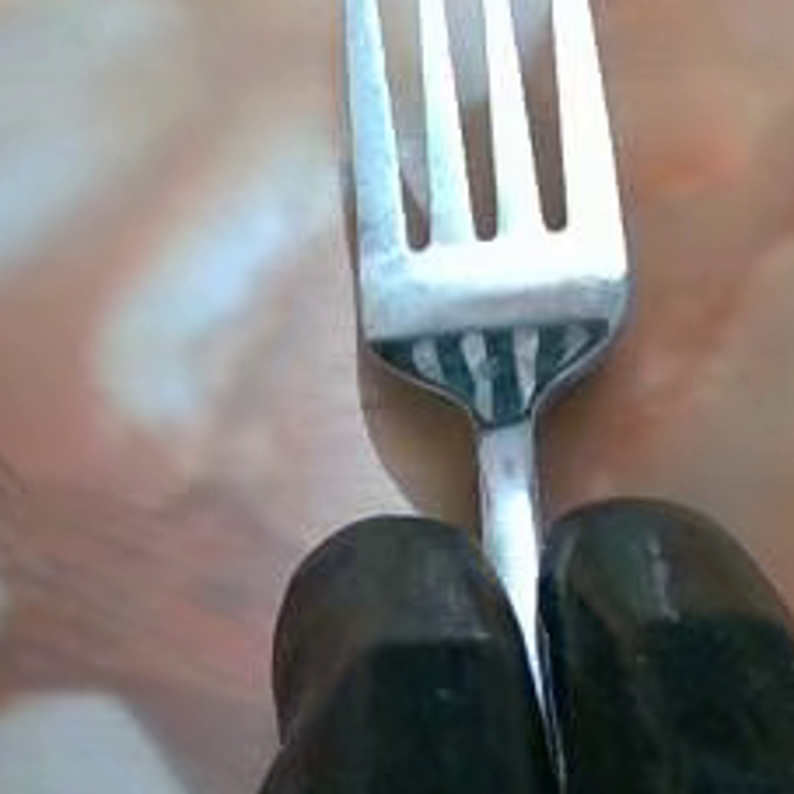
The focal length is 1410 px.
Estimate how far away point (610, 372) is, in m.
0.125
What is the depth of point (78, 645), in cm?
11.4
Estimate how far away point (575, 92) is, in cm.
14.1
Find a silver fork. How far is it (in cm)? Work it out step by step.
Position in the image: (498, 320)
Endpoints: (357, 279), (629, 264)
Apparent size = sqrt((629 - 357)^2 + (279 - 264)^2) = 272 px
True size: about 2.5 cm
Depth = focal length * true size / apparent size = 1410 * 2.5 / 272 = 13.0 cm
